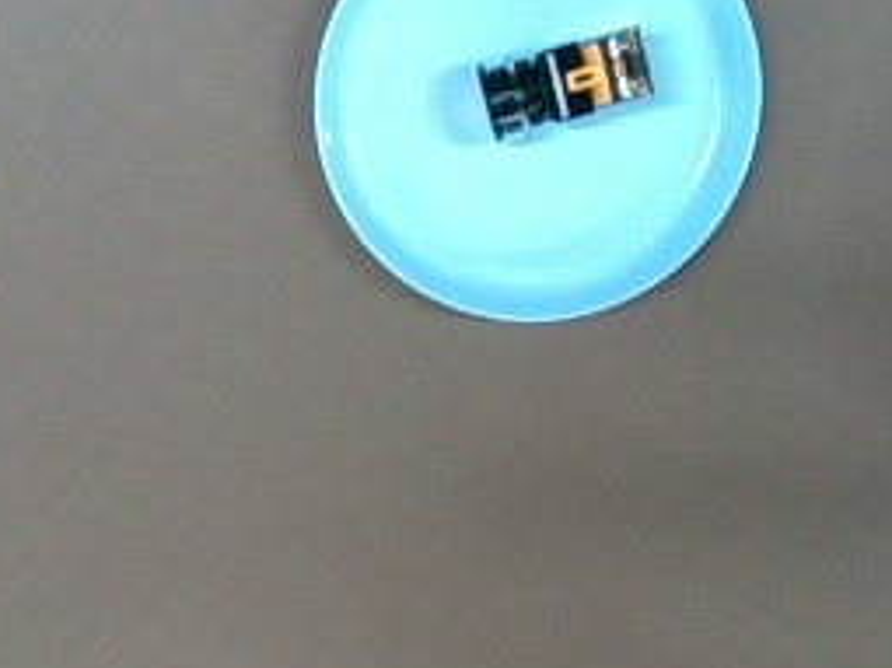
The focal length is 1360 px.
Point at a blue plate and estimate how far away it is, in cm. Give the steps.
Position in the image: (557, 225)
Edge pixels: (316, 97), (760, 97)
Size in the image = 760 - 316 = 444 px
True size ≈ 18.5 cm
Distance = focal length * true size / size in the image = 1360 * 18.5 / 444 = 56.7 cm
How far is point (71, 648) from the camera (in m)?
0.65
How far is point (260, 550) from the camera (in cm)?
63.5
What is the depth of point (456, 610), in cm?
63.4
